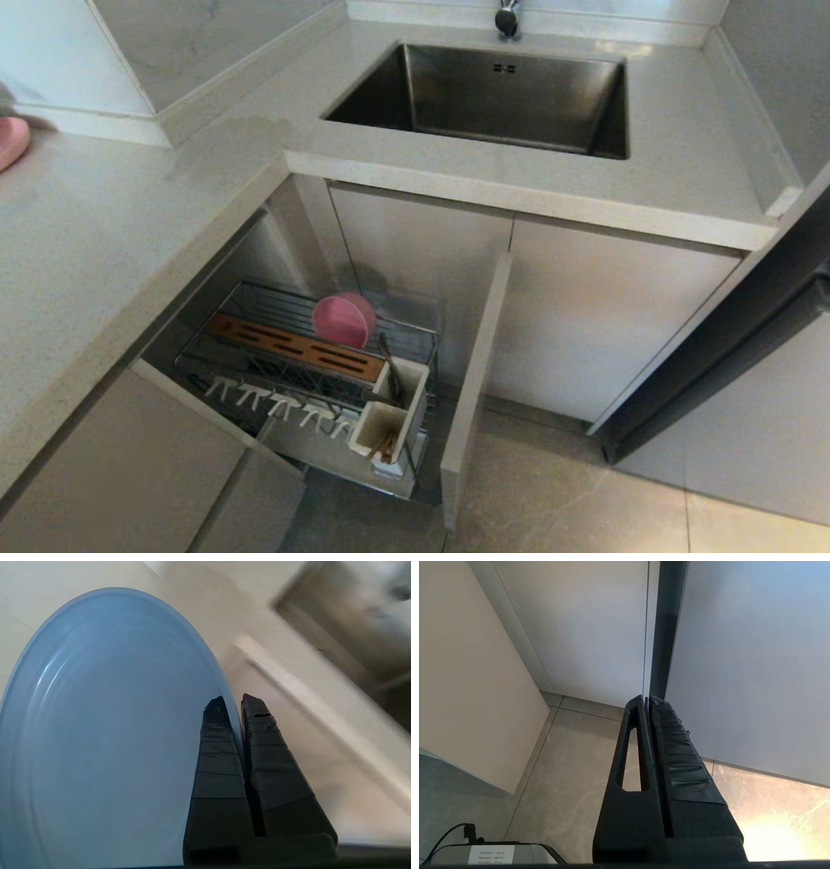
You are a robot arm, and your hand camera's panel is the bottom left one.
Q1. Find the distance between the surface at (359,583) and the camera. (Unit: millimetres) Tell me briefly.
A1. The surface at (359,583) is at a depth of 825 millimetres.

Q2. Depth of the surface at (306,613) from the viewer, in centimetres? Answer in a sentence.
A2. Relative to the camera, the surface at (306,613) sits at a depth of 97.8 centimetres.

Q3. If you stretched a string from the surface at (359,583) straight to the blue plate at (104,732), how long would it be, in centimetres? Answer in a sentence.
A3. Measured in 3D, the distance from the surface at (359,583) to the blue plate at (104,732) is 93.1 centimetres.

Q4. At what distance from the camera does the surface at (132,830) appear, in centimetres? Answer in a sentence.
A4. From the lens, the surface at (132,830) is about 17.0 centimetres away.

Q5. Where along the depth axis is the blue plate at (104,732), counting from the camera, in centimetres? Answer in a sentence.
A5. From the lens, the blue plate at (104,732) is about 18.7 centimetres away.

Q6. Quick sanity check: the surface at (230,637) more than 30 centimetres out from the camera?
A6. Yes.

